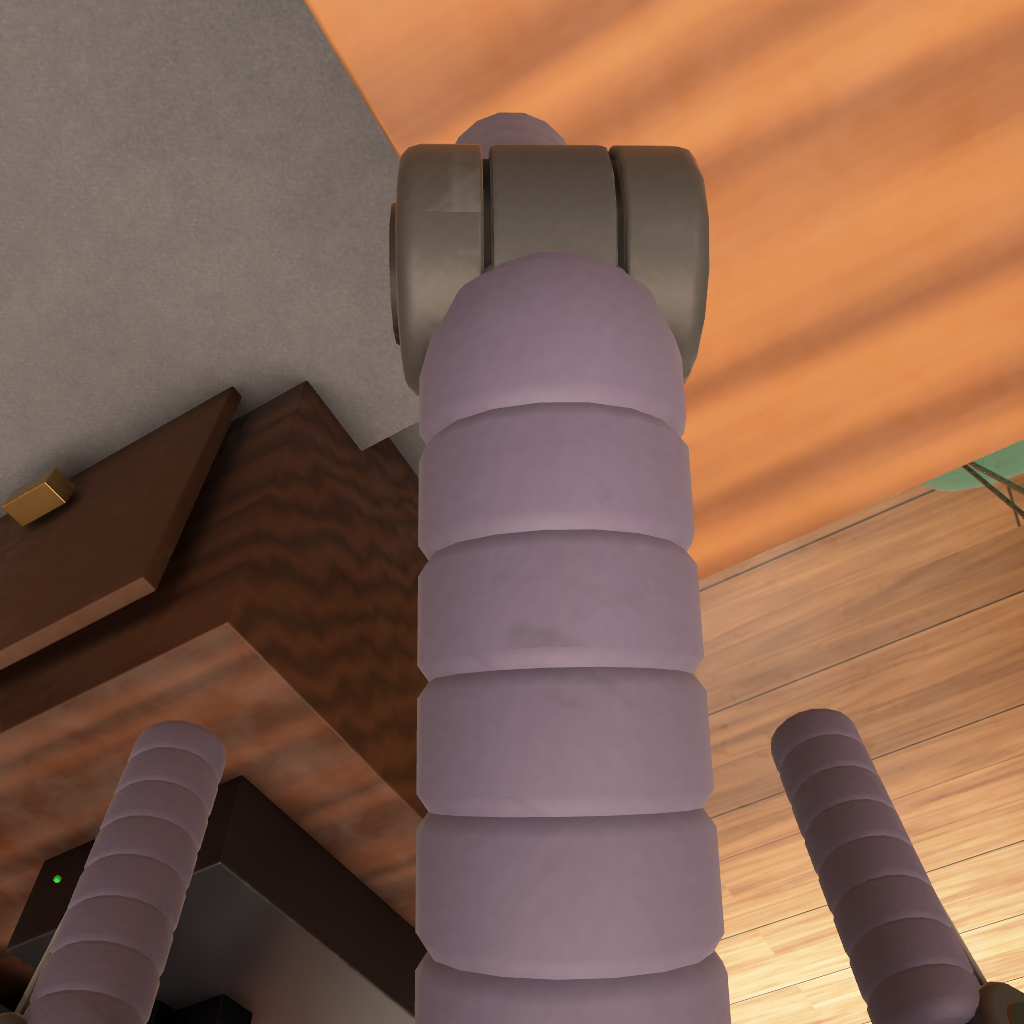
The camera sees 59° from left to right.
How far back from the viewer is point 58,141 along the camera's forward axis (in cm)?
80.8

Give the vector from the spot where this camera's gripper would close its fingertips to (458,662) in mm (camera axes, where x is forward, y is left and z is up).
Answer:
(-90, 1, 5)

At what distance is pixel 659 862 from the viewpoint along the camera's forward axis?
0.037 meters

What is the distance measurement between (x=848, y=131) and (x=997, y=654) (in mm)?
1533

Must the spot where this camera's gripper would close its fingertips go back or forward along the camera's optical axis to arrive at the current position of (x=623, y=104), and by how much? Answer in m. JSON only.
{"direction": "forward", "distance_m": 0.176}

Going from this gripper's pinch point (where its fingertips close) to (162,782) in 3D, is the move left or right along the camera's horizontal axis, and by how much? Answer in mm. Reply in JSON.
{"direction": "left", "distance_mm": 49}

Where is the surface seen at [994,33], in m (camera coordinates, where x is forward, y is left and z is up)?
(0.298, -0.158, 0.157)

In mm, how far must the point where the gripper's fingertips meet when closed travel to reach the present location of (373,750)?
645

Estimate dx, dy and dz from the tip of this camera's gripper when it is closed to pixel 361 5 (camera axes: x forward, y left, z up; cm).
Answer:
(15.6, 4.6, 17.1)

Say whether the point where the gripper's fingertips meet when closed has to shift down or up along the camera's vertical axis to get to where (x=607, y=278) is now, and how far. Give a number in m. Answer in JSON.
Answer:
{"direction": "up", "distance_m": 0.023}

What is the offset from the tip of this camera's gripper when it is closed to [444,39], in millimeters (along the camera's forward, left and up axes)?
(163, 20, 164)

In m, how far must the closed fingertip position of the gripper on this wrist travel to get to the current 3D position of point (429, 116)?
0.229

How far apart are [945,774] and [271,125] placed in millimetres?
1673

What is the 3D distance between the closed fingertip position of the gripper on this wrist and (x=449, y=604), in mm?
90

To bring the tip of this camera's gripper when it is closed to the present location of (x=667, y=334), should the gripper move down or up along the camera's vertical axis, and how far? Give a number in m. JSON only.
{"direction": "up", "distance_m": 0.021}

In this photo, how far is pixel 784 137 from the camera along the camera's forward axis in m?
0.314

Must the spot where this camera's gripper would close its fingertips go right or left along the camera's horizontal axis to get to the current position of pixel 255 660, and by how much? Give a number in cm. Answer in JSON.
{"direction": "left", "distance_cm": 18.3}

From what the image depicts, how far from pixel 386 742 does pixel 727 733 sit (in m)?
1.076

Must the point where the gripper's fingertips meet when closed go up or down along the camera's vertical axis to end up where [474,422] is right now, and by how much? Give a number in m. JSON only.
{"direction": "up", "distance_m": 0.016}

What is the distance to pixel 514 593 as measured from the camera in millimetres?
39
